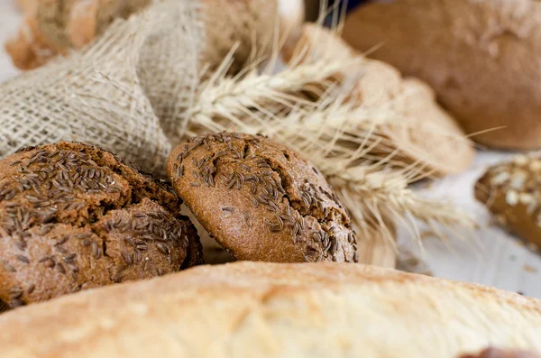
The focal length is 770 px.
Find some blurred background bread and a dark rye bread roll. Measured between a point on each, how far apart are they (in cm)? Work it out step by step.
Blurred background bread: pixel (401, 101), depth ≈ 42.9 cm
Dark rye bread roll: pixel (261, 199), depth ≈ 28.1 cm
Offset in the image plane ≈ 9.2 cm
Depth offset = 42.9 - 28.1 = 14.8 cm
Total distance = √(offset in the image plane² + depth offset²) = √(9.2² + 14.8²) = 17.4 cm
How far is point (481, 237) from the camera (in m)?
0.426
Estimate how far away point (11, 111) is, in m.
0.312
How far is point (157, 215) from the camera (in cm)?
28.4
